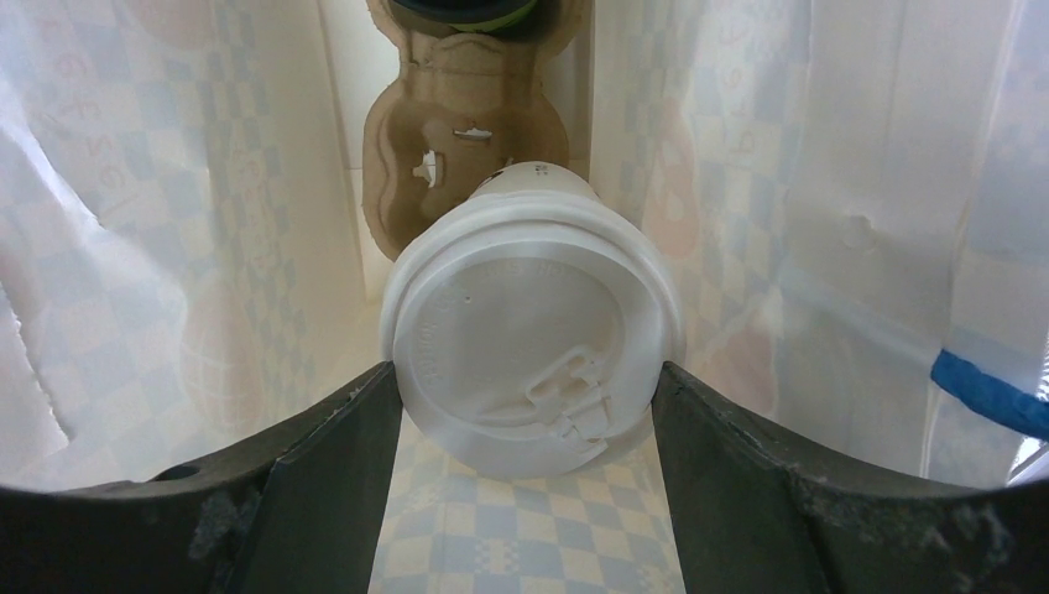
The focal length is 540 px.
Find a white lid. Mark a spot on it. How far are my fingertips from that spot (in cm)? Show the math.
Where the fingertips would meet: at (526, 369), depth ≈ 14.9 cm
White lid: at (533, 331), depth ≈ 14.0 cm
Ahead = object depth − fingertip depth = 14.0 − 14.9 = -0.9 cm
Right of the fingertips ≈ 0.2 cm
Down from the fingertips ≈ -1.1 cm
Total distance = √(ahead² + right² + down²) = √((-0.9)² + 0.2² + (-1.1)²) = 1.4 cm
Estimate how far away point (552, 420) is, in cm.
15.2
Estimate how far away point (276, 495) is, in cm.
7.6
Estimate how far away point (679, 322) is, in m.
0.140
